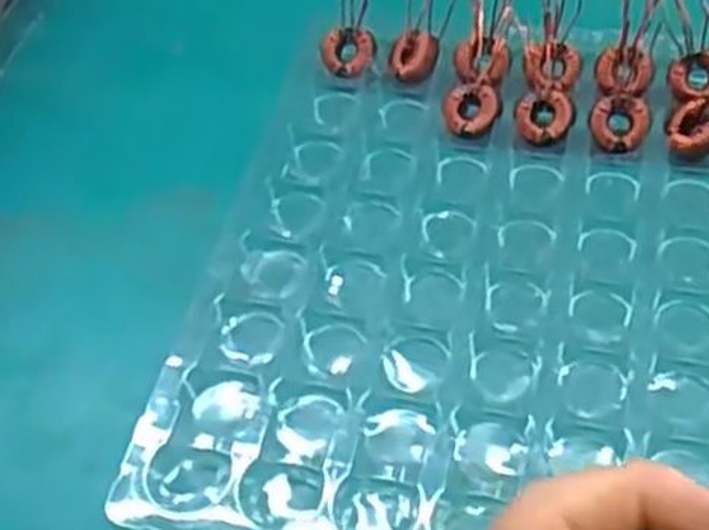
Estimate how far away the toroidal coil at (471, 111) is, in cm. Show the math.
Endpoints: (441, 110), (501, 110)
Actual size: about 2.8 cm
Size in the image = 501 - 441 = 60 px
Focal length: about 1010 px
Depth = focal length * actual size / size in the image = 1010 * 2.8 / 60 = 47.1 cm
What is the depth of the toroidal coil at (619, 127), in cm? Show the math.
Endpoints: (588, 123), (651, 123)
Actual size: about 2.9 cm
Size in the image = 651 - 588 = 63 px
Depth = focal length * actual size / size in the image = 1010 * 2.9 / 63 = 46.5 cm
